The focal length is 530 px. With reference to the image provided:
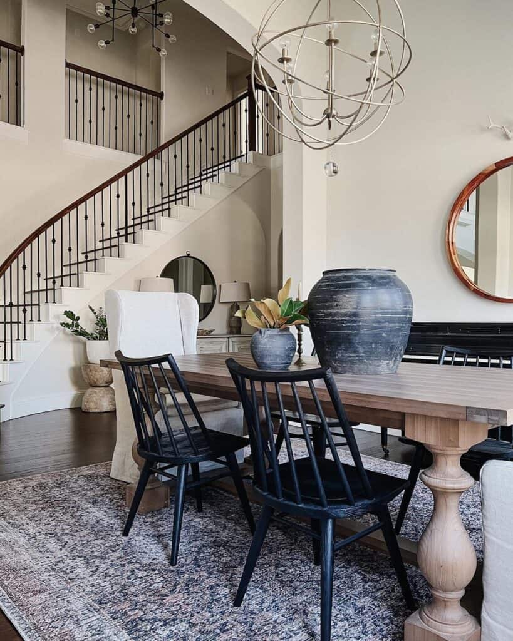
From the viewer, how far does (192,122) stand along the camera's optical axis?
8.45m

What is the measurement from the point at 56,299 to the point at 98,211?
1.76 metres

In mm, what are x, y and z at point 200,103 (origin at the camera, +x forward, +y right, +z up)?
(8547, -898, 3497)

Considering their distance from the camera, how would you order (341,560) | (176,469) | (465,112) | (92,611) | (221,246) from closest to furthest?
(92,611) → (341,560) → (176,469) → (465,112) → (221,246)

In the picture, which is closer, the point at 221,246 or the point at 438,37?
the point at 438,37

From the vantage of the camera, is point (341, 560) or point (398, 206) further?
point (398, 206)

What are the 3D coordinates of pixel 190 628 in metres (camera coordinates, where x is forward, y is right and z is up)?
(1.66, -0.21, -0.97)

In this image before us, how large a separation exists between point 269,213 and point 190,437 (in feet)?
19.5

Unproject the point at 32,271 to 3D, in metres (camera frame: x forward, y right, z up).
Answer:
(6.19, -2.62, 0.57)

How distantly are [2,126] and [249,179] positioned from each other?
316 cm

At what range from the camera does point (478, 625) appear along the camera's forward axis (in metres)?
1.49

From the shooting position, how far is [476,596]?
1620mm

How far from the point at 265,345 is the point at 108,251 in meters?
5.50

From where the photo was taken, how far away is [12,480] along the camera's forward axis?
3242mm

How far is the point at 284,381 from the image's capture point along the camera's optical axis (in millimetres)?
1506

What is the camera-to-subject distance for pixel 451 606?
1.48 metres

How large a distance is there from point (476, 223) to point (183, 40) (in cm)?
627

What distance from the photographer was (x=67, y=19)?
309 inches

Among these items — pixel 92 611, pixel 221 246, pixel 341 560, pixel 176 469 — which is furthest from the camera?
pixel 221 246

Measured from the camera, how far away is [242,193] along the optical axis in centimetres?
737

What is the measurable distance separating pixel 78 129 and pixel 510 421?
25.5ft

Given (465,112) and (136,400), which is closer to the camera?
(136,400)

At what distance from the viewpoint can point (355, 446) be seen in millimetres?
1535
